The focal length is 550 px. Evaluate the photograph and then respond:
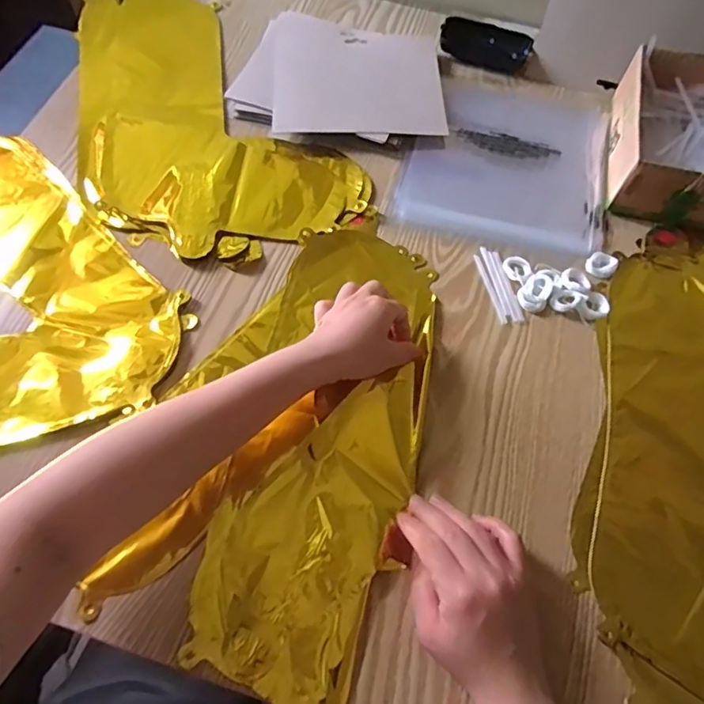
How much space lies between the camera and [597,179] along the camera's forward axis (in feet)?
1.969

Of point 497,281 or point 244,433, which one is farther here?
point 497,281

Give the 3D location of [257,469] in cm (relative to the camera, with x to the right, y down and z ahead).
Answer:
(-7.8, 9.7, 45.6)

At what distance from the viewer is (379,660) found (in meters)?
0.385

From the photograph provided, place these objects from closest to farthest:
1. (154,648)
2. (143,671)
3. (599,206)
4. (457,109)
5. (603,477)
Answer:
(154,648), (603,477), (143,671), (599,206), (457,109)

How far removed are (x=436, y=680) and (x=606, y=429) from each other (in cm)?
24.3

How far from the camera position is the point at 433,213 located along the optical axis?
577mm

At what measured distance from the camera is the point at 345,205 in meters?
0.573

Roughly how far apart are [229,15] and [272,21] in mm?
68

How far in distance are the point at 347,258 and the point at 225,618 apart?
0.333 metres

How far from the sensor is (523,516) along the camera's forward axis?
435 millimetres

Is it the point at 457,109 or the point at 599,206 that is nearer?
the point at 599,206

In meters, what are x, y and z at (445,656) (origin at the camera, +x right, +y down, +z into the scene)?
(0.060, 0.195, 0.353)

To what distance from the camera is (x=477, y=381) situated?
1.595 feet

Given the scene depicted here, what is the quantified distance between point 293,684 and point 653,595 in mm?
269

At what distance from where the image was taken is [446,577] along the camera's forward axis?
0.364 meters

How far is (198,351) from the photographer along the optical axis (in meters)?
0.494

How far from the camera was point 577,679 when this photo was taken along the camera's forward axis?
0.384 m

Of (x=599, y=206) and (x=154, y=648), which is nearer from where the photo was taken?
(x=154, y=648)

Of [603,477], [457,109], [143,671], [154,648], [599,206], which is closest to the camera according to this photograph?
[154,648]

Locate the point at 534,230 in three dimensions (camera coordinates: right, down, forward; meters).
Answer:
(0.189, -0.126, 0.570)

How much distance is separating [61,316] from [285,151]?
292 millimetres

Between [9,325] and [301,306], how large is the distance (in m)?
0.267
